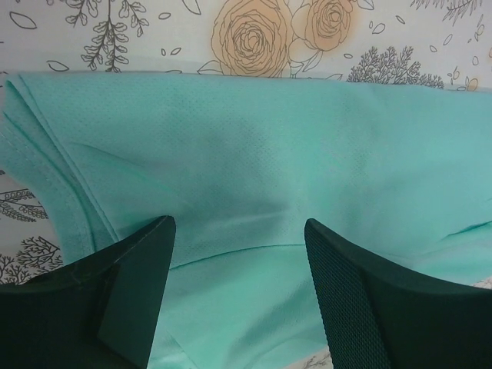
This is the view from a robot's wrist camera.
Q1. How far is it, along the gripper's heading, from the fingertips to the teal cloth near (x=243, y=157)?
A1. 0.023 m.

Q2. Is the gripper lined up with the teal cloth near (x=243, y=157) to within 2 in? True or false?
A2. True.

